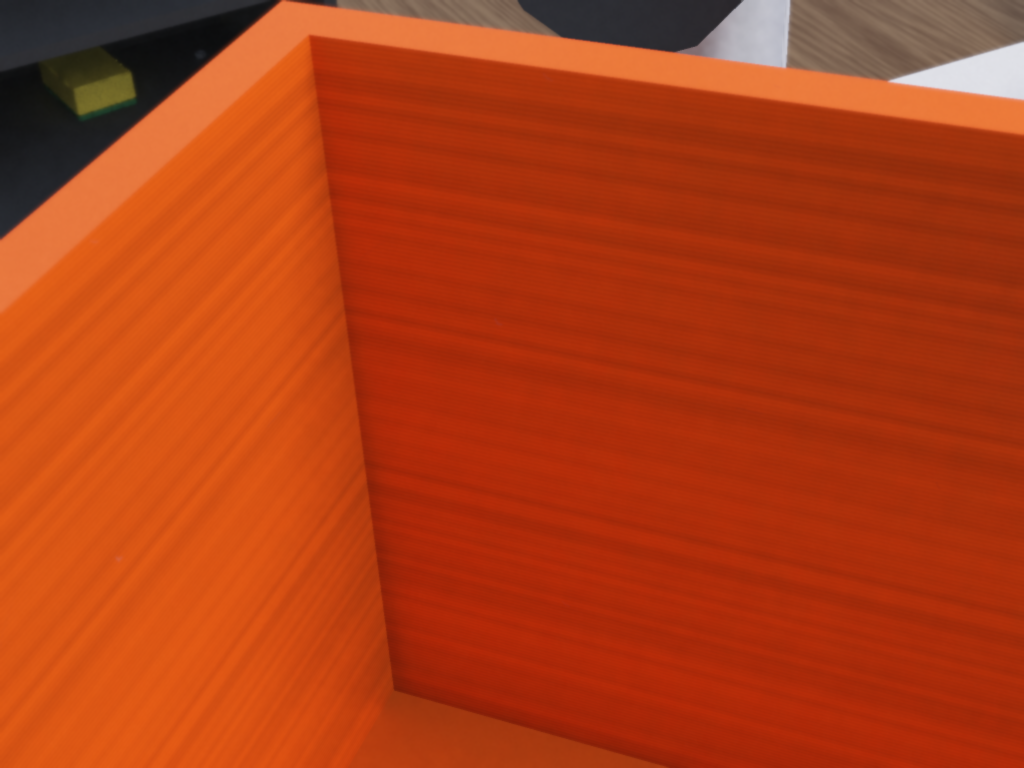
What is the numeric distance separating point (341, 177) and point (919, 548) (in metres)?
0.088

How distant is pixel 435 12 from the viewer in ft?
7.363

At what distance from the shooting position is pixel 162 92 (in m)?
1.689

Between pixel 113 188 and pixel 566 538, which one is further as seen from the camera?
pixel 566 538

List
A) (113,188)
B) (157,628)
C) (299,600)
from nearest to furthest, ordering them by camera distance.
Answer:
(113,188) → (157,628) → (299,600)

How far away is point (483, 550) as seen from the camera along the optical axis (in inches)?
9.44

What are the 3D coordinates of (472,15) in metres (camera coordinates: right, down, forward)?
(-0.054, -0.506, 2.231)

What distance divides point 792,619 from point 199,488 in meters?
0.084

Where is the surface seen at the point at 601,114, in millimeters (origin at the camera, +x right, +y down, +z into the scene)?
(10, -31, 188)

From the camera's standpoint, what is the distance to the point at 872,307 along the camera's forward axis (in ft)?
0.622

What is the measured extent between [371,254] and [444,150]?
0.069 ft

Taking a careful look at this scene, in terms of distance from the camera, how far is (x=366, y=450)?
0.237 metres

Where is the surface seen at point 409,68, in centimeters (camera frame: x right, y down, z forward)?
(-1.2, -3.8, 19.4)

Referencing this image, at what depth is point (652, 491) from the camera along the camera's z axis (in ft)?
0.721

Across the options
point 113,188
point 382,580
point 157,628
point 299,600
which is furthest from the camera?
point 382,580

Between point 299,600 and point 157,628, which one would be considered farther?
point 299,600

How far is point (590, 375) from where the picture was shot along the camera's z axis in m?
0.212

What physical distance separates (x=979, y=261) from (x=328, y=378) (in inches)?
3.46

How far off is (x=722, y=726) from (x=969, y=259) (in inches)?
3.60

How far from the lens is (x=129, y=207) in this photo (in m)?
0.168

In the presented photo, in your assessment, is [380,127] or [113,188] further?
[380,127]

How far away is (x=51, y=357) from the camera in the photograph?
0.161 meters
